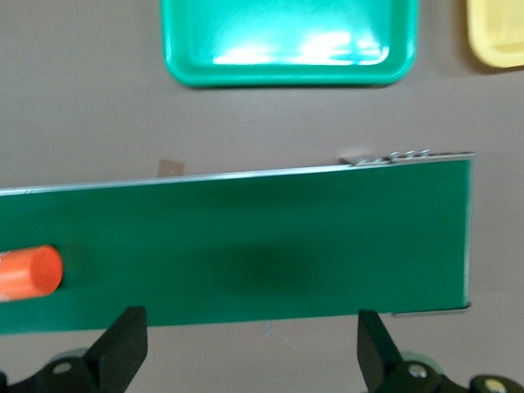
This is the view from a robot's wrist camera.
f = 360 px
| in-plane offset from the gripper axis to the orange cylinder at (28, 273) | 21.5 centimetres left, then 3.7 centimetres down |
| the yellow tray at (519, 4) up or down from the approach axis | up |
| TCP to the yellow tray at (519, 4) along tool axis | 22.6 centimetres |
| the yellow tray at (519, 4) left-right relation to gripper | right |
